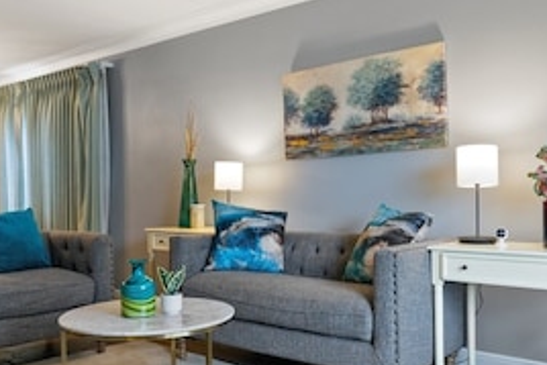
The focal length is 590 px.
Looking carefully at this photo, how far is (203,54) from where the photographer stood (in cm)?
469

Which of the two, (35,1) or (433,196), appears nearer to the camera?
(433,196)

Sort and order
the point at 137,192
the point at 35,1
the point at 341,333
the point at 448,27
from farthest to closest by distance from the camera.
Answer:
the point at 137,192, the point at 35,1, the point at 448,27, the point at 341,333

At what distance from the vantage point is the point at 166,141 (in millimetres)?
5002

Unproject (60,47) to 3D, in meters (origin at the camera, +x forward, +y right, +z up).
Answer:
(5.56, -1.97, 1.24)

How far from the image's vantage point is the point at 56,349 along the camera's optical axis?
3739 mm

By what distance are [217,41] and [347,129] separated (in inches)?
56.6

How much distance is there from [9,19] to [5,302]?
8.04 feet

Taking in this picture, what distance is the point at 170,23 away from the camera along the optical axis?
15.7ft

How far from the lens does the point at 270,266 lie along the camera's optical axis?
351 centimetres

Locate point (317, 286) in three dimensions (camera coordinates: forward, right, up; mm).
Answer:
(3004, 227, -537)

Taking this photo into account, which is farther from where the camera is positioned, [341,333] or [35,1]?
[35,1]

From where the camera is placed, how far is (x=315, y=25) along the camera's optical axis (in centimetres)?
396

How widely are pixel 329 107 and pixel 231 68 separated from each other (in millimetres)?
998

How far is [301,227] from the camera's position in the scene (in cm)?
405

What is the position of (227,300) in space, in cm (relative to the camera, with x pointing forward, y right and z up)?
(319, -25, -65)

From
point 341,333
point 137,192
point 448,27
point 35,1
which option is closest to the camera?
point 341,333

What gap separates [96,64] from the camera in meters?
5.45

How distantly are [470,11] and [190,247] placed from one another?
2.11 m

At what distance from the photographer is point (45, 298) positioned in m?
3.44

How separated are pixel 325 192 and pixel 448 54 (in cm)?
117

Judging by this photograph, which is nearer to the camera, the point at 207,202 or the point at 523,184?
the point at 523,184

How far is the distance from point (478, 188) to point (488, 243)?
0.46 meters
